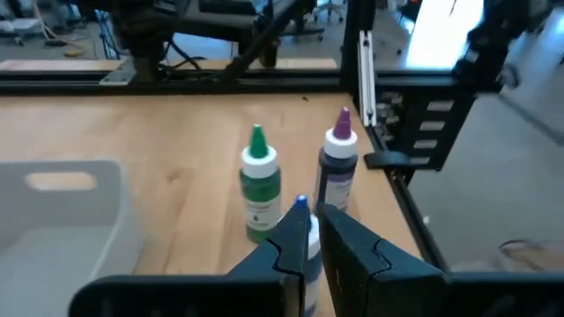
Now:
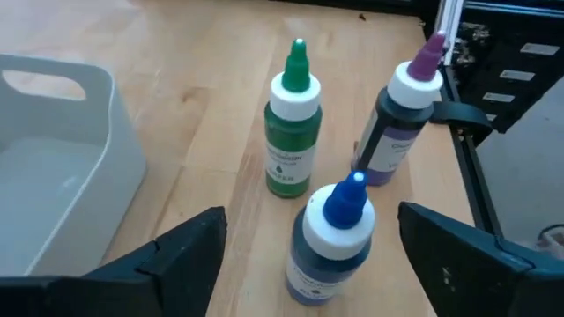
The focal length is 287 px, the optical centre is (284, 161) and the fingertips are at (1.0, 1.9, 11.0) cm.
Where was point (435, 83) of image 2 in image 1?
[352, 139]
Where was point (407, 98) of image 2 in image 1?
[337, 152]
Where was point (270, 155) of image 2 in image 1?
[248, 208]
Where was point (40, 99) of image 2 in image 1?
[54, 193]
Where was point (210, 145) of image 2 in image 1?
[197, 212]
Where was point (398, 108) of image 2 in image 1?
[333, 160]
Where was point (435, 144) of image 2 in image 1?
[375, 185]
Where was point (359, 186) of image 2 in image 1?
[302, 204]
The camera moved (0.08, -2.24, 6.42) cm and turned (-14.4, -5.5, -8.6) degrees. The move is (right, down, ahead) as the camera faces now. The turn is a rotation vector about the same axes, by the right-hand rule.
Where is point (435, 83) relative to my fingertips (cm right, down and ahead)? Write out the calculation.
Match in image 1: (352, 139)
Lens distortion: small
Corrected for the turn = (352, 139) rotated by (14.4, 5.5, 8.6) degrees = (395, 76)
Disparity in x = 395 - 435 = -40 px
Pixels from centre = 395 - 284 = 111 px
Depth = (focal length * move right - pixels from centre * move ahead) / disparity = (287 * 0.08 - 111 * 6.42) / (-40) = (22.96 - 712.62) / (-40) = -689.66 / (-40) = 17.2 cm
Right of the camera: about 9.2 cm
Down from the camera: about -4.8 cm
Offset = (right, down, depth) - fingertips = (9.2, -4.8, 17.2) - (1.0, 1.9, 11.0) = (8.2, -6.7, 6.2) cm
Would the fingertips close on that exact spot? no
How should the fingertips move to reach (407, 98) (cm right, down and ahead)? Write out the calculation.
Match in image 1: (337, 152)
Lens distortion: small
Corrected for the turn = (337, 152) rotated by (14.4, 5.5, 8.6) degrees = (375, 88)
Disparity in x = 375 - 407 = -32 px
Pixels from centre = 375 - 284 = 91 px
Depth = (focal length * move right - pixels from centre * move ahead) / disparity = (287 * 0.08 - 91 * 6.42) / (-32) = (22.96 - 584.22) / (-32) = -561.26 / (-32) = 17.5 cm
Right of the camera = (x - centre x) * depth / focal length = (407 - 284) * 17.5 / 287 = 7.5 cm
Down from the camera = (y - centre y) * depth / focal length = (98 - 161) * 17.5 / 287 = -3.8 cm
Offset = (right, down, depth) - fingertips = (7.5, -3.8, 17.5) - (1.0, 1.9, 11.0) = (6.5, -5.7, 6.5) cm
Would the fingertips close on that exact spot? no
